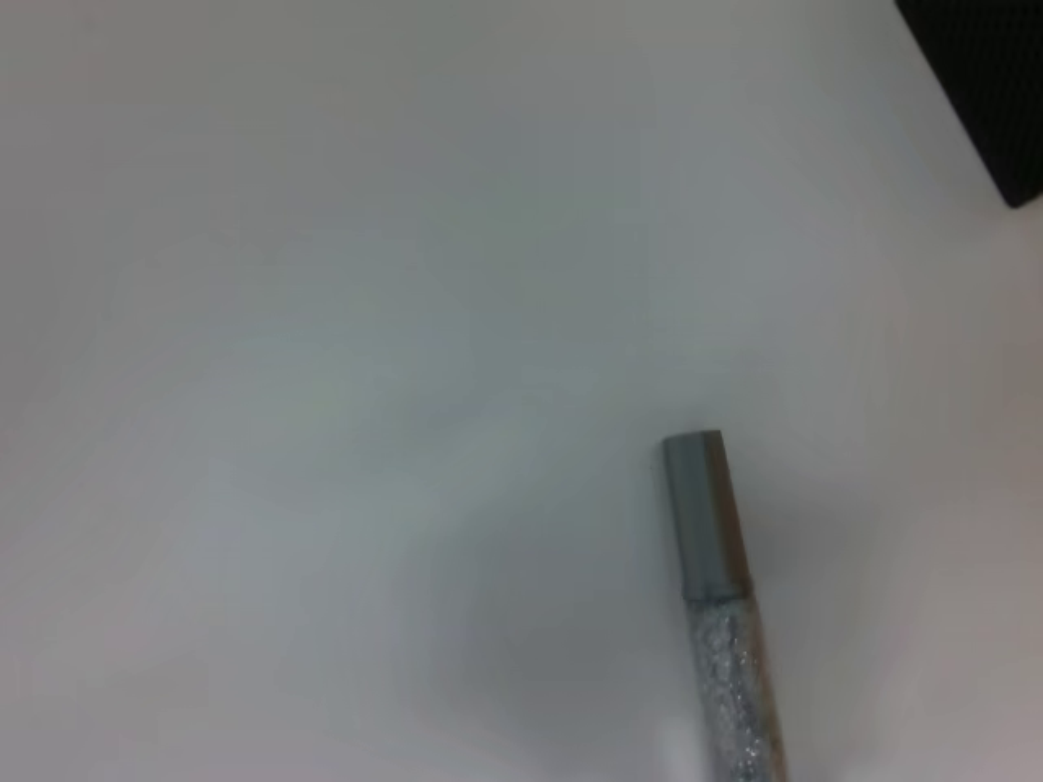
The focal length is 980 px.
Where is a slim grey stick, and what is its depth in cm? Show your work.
Pixel: (714, 571)
Edges: (689, 616), (755, 604)
Size in the image = √((755 - 689)² + (616 - 604)²) = 67 px
Physical size ≈ 1.2 cm
Depth = focal length · physical size / size in the image = 980 · 1.2 / 67 = 17.6 cm
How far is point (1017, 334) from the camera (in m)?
0.206
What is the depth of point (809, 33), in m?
0.213
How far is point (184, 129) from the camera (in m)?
0.206
